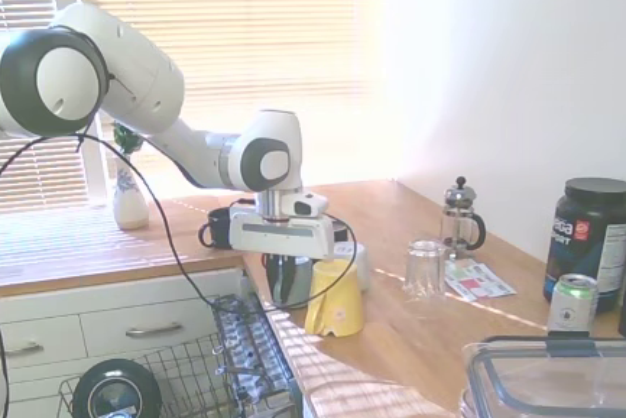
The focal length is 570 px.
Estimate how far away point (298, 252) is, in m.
1.016
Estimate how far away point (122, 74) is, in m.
0.666
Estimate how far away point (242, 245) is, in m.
1.067
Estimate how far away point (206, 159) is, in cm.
92.0
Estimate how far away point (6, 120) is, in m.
0.578
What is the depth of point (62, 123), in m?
0.568
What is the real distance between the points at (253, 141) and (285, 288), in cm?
29.9
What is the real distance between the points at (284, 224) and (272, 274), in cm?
10.3
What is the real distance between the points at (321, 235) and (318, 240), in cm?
1.4
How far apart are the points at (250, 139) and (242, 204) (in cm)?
19.4
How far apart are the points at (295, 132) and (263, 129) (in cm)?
6.8
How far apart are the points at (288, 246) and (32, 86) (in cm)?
56.7
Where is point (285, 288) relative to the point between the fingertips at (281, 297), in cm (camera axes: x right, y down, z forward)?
0.7, -1.7, -2.3
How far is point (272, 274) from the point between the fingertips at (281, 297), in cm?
5.1
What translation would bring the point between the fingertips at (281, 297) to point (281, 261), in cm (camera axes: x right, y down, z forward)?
-0.1, -6.8, -3.8
